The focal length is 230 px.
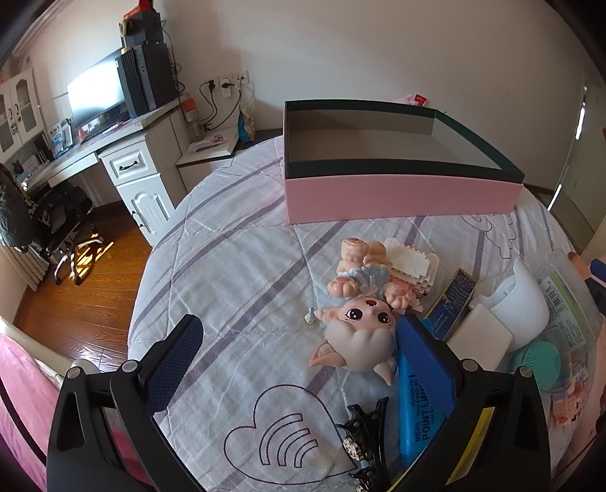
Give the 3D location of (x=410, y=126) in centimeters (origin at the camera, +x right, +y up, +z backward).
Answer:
(20.5, 22.2, -34.7)

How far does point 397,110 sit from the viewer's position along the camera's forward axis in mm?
328

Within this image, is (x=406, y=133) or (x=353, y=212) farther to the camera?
(x=406, y=133)

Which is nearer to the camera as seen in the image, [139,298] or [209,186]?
[139,298]

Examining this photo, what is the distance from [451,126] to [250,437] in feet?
1.512

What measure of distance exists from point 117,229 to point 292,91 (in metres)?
1.561

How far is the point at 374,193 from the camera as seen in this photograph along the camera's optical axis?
186 mm

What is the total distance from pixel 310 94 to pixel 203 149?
668 millimetres

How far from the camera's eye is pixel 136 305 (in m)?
0.157

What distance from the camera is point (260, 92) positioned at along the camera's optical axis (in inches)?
42.90

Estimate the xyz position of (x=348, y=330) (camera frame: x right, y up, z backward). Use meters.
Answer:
(0.024, -0.039, -0.105)

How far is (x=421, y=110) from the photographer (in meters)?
0.323

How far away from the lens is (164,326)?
14.0cm

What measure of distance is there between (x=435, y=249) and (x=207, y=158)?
1067 millimetres

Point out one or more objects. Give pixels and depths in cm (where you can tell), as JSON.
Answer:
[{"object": "blue marker pack", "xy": [416, 408], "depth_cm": 8.0}, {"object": "black hair clip", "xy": [363, 443], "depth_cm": 8.1}, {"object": "round table", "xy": [235, 273], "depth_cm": 16.9}, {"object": "pink box", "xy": [398, 197], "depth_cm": 19.0}, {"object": "big-headed doll", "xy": [360, 329], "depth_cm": 10.4}, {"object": "teal ball", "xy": [537, 359]}]

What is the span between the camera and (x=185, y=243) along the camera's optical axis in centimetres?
19.3

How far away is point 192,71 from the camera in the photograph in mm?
936

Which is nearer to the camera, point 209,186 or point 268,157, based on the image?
point 209,186
